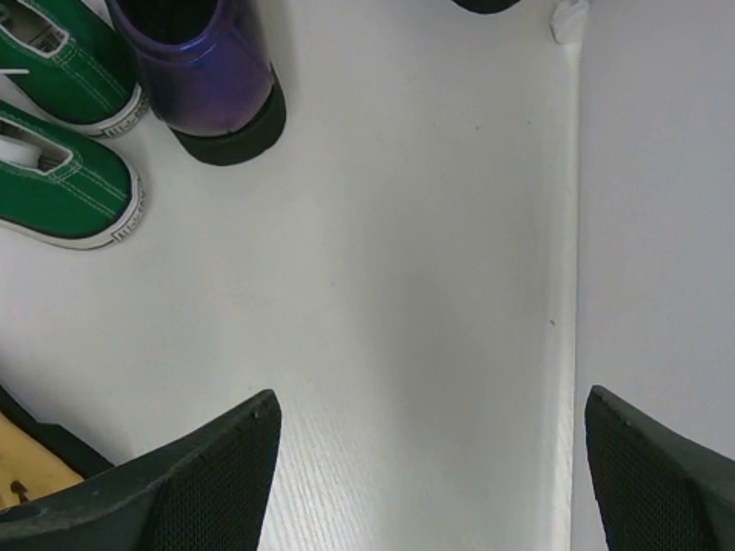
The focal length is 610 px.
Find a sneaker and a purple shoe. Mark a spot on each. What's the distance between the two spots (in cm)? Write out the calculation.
Sneaker: at (11, 170), depth ≈ 32.5 cm
Purple shoe: at (182, 8), depth ≈ 31.5 cm
Difference in the image plane ≈ 12.8 cm
Depth difference = 32.5 - 31.5 = 1.0 cm
Straight-line distance = √(difference in the image plane² + depth difference²) = √(12.8² + 1.0²) = 12.8 cm
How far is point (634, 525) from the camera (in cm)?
11.0
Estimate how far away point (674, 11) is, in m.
0.295
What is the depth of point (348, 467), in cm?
36.9
